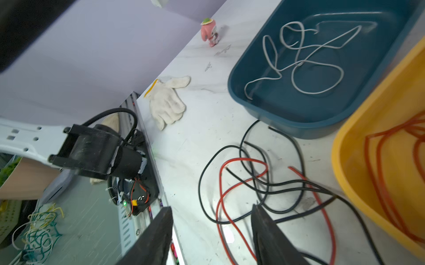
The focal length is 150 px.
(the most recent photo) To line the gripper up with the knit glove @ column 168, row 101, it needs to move 11 cm left.
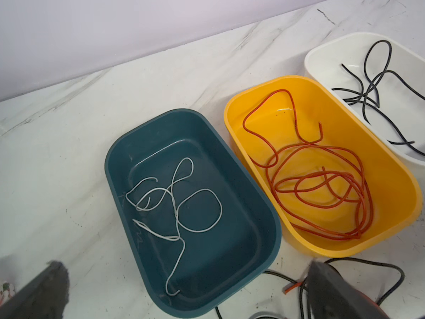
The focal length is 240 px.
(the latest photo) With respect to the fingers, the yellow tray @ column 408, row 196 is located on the right.
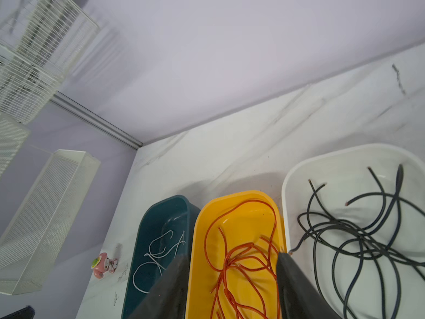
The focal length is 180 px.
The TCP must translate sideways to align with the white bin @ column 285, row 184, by 9 cm right.
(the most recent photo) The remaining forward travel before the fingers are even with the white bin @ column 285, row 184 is 17 cm.
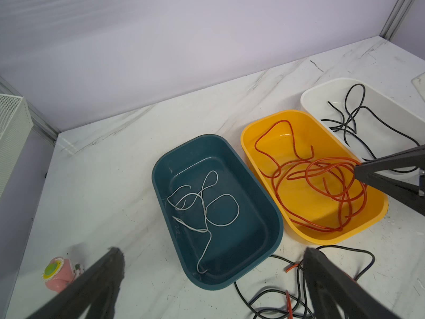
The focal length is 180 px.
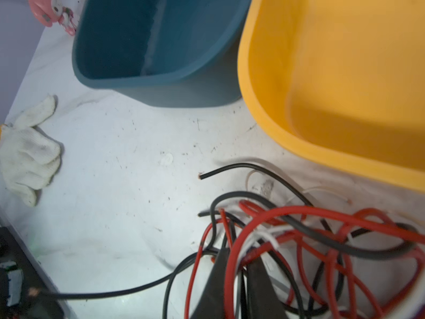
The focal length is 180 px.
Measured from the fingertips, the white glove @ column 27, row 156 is 34 cm away.
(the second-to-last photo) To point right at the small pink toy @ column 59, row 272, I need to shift 24 cm left and 19 cm down.
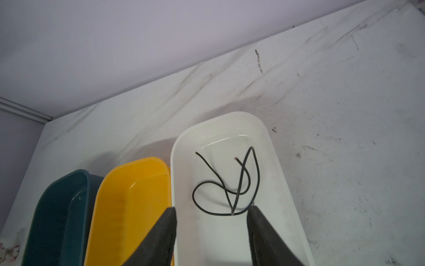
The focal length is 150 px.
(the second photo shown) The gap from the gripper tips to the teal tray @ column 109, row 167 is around 27 cm.
